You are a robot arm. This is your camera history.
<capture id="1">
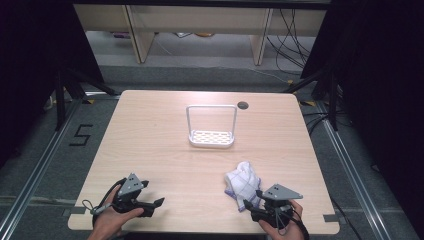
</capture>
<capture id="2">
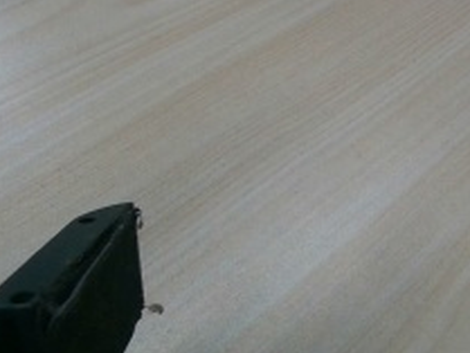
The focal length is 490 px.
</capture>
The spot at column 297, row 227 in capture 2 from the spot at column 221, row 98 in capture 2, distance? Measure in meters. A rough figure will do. About 0.06 m.
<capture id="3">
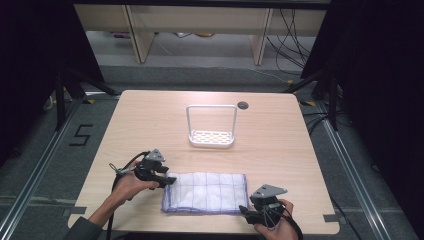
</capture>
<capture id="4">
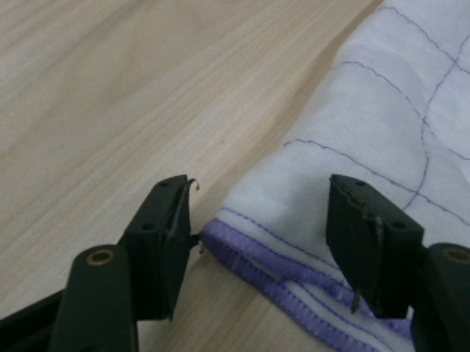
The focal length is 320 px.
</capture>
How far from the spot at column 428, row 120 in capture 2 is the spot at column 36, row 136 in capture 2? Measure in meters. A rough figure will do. Around 0.13 m.
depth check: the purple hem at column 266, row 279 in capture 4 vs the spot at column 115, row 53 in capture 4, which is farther I think the spot at column 115, row 53 in capture 4.
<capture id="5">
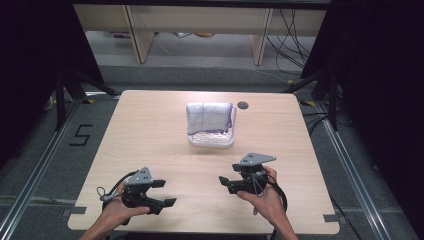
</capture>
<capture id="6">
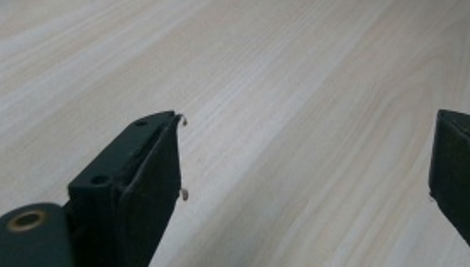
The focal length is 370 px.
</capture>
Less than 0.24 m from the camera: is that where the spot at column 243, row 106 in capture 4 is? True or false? true
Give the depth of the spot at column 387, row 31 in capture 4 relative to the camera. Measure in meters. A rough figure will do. Its depth is about 0.15 m.
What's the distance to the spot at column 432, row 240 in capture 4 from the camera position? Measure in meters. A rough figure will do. Depth: 0.10 m.
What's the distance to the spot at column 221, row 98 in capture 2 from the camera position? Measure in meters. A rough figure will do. Around 0.18 m.
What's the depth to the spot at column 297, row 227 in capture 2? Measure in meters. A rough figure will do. Roughly 0.15 m.
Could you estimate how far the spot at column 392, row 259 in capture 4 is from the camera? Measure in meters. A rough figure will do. That's 0.07 m.
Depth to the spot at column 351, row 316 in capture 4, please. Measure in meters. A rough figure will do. 0.11 m from the camera.
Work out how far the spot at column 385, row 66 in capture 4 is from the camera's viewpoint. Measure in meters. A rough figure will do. 0.15 m from the camera.
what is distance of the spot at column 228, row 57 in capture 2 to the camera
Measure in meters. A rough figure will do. That's 0.19 m.
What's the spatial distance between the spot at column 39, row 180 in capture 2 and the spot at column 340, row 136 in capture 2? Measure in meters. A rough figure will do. I get 0.10 m.
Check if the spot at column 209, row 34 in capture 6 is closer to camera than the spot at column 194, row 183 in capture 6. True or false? false
